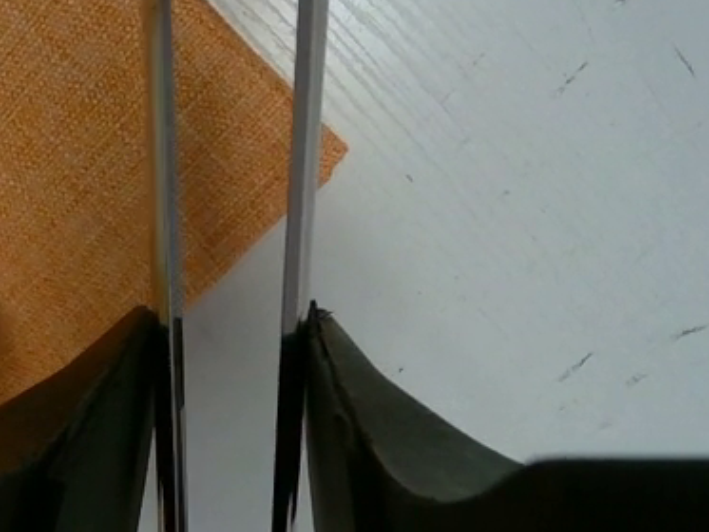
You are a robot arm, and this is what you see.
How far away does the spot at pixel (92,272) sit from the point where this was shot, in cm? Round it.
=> approx. 22 cm
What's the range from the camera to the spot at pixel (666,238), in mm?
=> approx. 276 mm
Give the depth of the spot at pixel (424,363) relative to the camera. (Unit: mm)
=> approx. 271 mm
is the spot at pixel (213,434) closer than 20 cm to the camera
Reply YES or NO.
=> NO
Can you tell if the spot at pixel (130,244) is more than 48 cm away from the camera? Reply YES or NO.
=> NO
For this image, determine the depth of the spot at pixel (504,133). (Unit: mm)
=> approx. 251 mm
